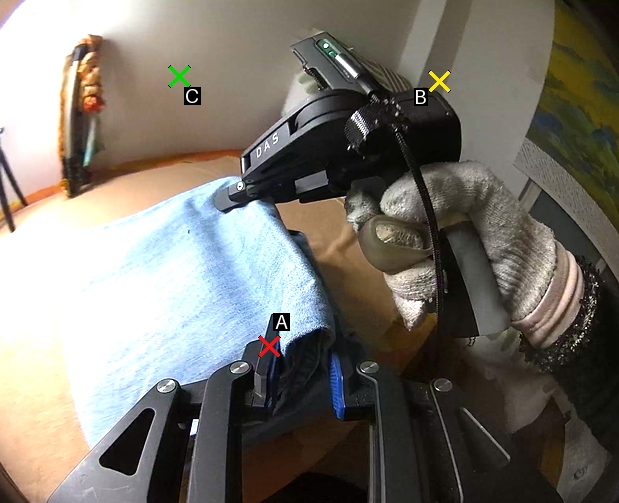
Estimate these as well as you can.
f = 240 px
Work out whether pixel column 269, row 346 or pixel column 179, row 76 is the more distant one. pixel column 179, row 76
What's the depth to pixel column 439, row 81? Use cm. about 80.9 centimeters
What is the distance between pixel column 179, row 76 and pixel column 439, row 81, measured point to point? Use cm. about 107.8 centimeters
